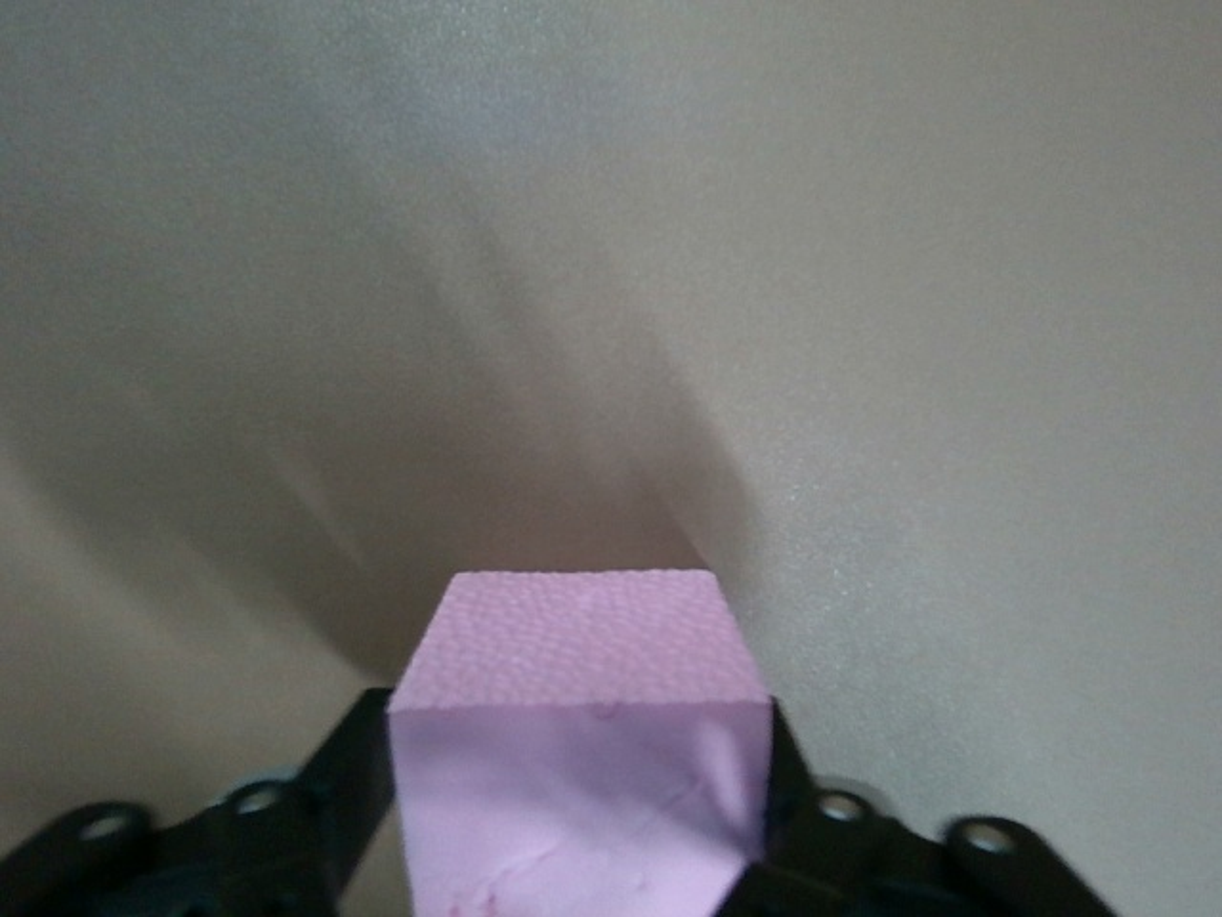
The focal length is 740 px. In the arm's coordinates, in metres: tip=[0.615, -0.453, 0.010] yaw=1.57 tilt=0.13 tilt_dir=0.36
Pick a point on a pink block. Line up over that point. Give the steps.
Pink block: pixel (583, 715)
Where the gripper would land: (570, 747)
Error right in the picture ≈ 0.004 m
Error up in the picture ≈ 0.034 m
Picture right, in the arm's axes = (cos(yaw), sin(yaw)) = (cos(1.57), sin(1.57)) = (0.001, 1.000)
Picture up, in the arm's axes = (-sin(yaw), cos(yaw)) = (-1.000, 0.001)
Move = error right · picture right + error up · picture up = 0.004 · (0.001, 1.000) + 0.034 · (-1.000, 0.001) = (-0.034, 0.004) m
Goal = tip + move = (0.615, -0.453) + (-0.034, 0.004) = (0.581, -0.449) m
Distance to move = √((-0.034)² + 0.004²) = 0.034 m
Lined up already (within 0.02 m)? 0.034 ≥ 0.02, so no
